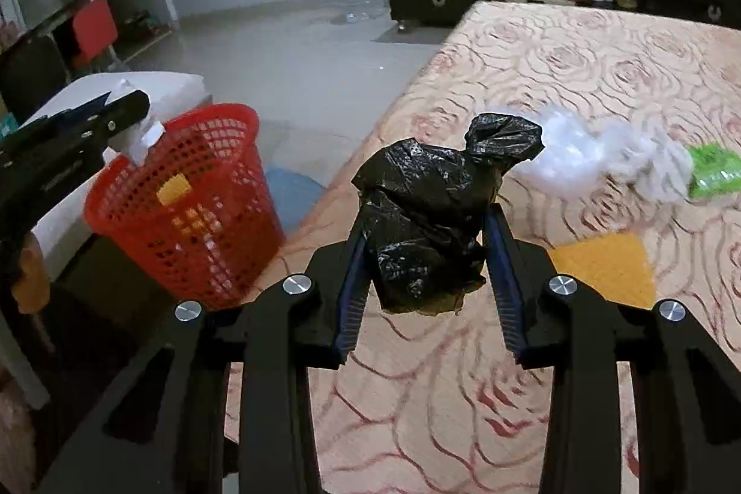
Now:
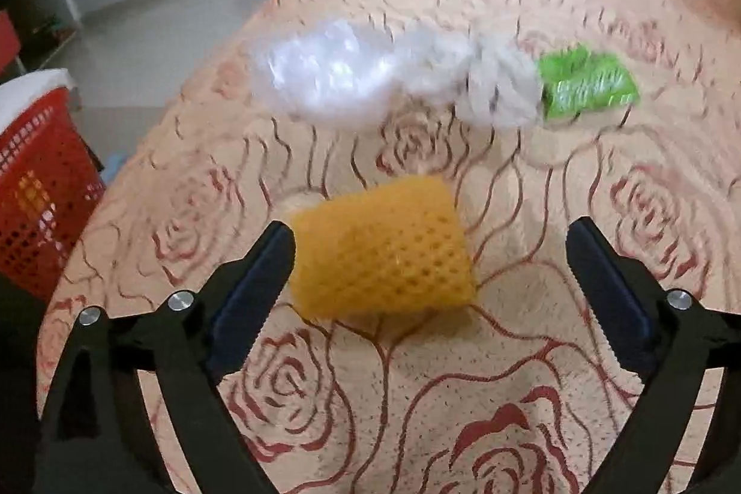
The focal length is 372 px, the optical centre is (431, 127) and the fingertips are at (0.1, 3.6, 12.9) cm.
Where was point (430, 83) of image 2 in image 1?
[625, 166]
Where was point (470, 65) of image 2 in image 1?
[654, 157]
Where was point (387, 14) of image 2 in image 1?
[560, 91]
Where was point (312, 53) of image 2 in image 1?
[550, 135]
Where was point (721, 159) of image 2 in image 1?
out of view
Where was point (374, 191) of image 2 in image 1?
[586, 242]
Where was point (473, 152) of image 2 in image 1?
[646, 218]
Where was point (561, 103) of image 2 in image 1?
[701, 186]
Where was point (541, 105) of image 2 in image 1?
[688, 187]
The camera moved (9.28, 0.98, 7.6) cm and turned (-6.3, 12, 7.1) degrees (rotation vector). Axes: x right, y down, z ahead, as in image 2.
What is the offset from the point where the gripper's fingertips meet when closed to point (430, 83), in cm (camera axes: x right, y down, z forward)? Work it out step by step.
In image 1: (625, 166)
Lens distortion: too large to triangulate
Depth by eye ≈ 20.1 cm
Right of the camera = (x - centre x) * depth / focal length = (430 - 431) * 20.1 / 372 = -0.1 cm
Down from the camera = (y - centre y) * depth / focal length = (83 - 127) * 20.1 / 372 = -2.4 cm
Offset = (right, down, depth) - fingertips = (-0.1, -2.4, 20.1) - (0.1, 3.6, 12.9) = (-0.2, -6.0, 7.2) cm
Between the fingers? no
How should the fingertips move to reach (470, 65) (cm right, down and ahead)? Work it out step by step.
In image 1: (654, 157)
Lens distortion: too large to triangulate
Depth by eye ≈ 19.7 cm
Right of the camera = (x - centre x) * depth / focal length = (470 - 431) * 19.7 / 372 = 2.1 cm
Down from the camera = (y - centre y) * depth / focal length = (65 - 127) * 19.7 / 372 = -3.3 cm
Offset = (right, down, depth) - fingertips = (2.1, -3.3, 19.7) - (0.1, 3.6, 12.9) = (2.0, -6.9, 6.8) cm
Between the fingers? no
